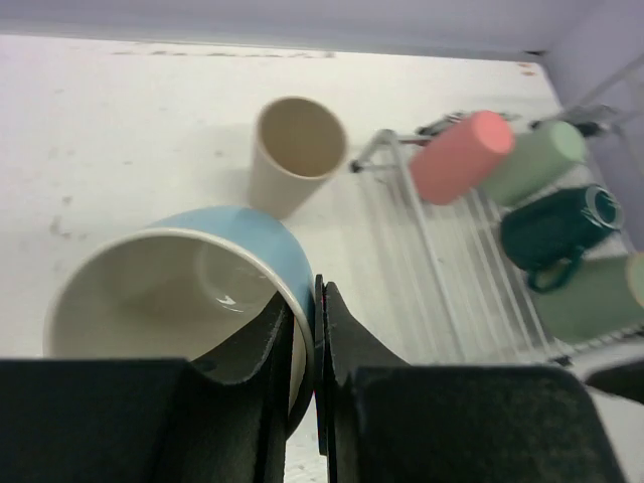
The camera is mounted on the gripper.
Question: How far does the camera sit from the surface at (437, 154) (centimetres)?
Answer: 43.7

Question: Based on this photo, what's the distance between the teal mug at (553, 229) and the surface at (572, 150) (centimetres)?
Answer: 9.4

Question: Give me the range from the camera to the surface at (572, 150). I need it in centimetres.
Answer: 44.1

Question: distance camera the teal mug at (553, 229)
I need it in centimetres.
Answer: 43.5

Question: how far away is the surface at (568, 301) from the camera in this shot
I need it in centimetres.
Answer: 44.7

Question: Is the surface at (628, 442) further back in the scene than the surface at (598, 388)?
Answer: Yes

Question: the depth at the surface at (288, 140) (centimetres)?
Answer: 41.0

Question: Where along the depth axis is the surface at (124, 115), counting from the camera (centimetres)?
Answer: 43.9

